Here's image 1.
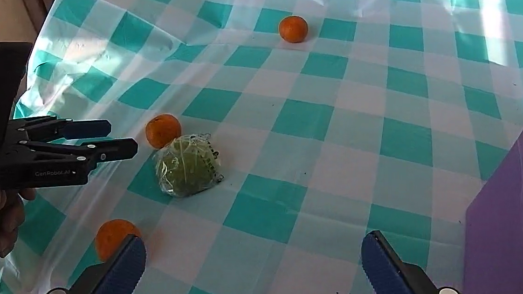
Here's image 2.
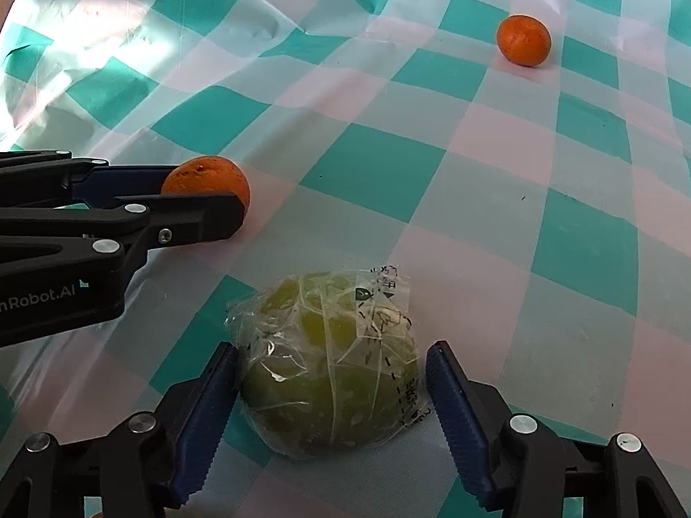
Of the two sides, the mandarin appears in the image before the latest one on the left.
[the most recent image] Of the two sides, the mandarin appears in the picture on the right.
